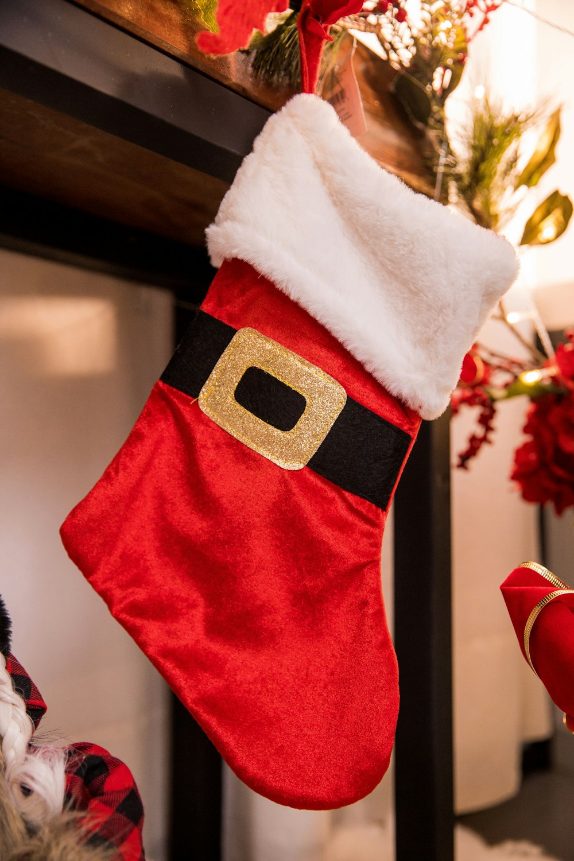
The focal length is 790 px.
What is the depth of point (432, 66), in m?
0.622
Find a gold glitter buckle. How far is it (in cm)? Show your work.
Location: (287, 375)
Edges: (218, 361), (325, 435)
Span in the image = √((325 - 218)² + (435 - 361)²) = 130 px
Actual span ≈ 8.1 cm
Depth = focal length · actual span / span in the image = 790 · 8.1 / 130 = 49.2 cm
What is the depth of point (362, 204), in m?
0.486
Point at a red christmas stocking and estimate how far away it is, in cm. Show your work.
Location: (289, 457)
Edges: (232, 767), (336, 116)
Span in the image = √((336 - 232)² + (767 - 116)²) = 659 px
Actual span ≈ 40.4 cm
Depth = focal length · actual span / span in the image = 790 · 40.4 / 659 = 48.4 cm
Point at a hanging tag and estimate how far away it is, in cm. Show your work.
Location: (346, 94)
Edges: (353, 39), (353, 137)
Span in the image = 137 - 39 = 98 px
Actual span ≈ 6.8 cm
Depth = focal length · actual span / span in the image = 790 · 6.8 / 98 = 54.8 cm
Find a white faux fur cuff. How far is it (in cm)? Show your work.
Location: (362, 252)
Edges: (254, 151), (465, 348)
Span in the image = √((465 - 254)² + (348 - 151)²) = 289 px
Actual span ≈ 17.7 cm
Depth = focal length · actual span / span in the image = 790 · 17.7 / 289 = 48.4 cm
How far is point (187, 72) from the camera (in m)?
0.464
